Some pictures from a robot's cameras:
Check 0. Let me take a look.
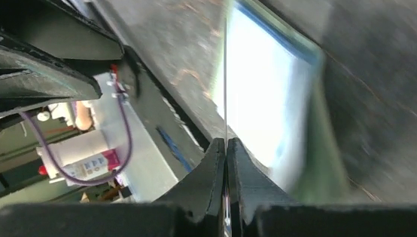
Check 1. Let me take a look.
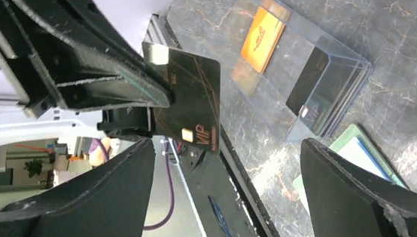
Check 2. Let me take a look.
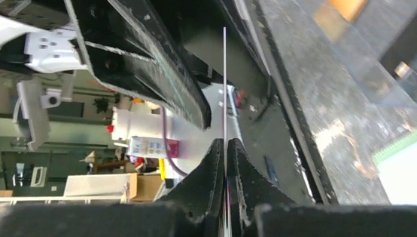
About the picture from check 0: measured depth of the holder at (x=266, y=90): 20.6 centimetres
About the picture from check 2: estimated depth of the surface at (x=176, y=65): 13.9 centimetres
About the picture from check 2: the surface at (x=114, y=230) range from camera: 3.4 centimetres
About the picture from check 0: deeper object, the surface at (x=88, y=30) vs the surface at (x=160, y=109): The surface at (x=160, y=109)
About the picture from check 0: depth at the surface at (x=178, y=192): 8.7 centimetres
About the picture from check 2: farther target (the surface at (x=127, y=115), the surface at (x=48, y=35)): The surface at (x=127, y=115)
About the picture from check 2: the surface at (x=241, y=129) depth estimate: 55.4 centimetres
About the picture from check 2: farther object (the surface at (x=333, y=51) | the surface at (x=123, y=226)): The surface at (x=333, y=51)
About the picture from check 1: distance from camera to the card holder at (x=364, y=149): 28.8 centimetres
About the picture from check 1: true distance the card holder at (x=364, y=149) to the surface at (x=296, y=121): 9.6 centimetres
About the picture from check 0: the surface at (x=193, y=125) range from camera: 36.7 centimetres
